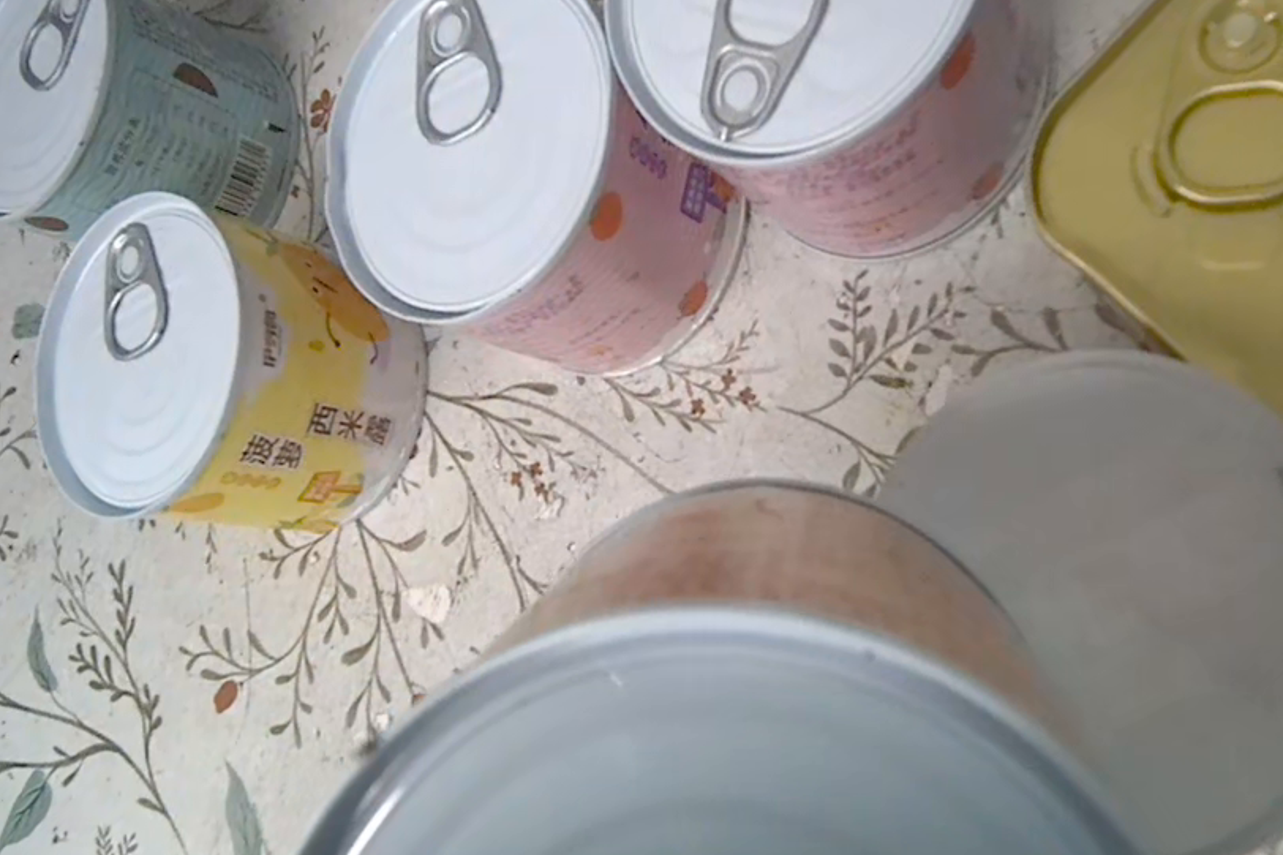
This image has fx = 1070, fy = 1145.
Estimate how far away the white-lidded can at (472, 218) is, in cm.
22.8
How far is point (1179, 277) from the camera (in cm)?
16.6
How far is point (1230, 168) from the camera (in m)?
0.165
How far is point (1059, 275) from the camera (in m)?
0.222
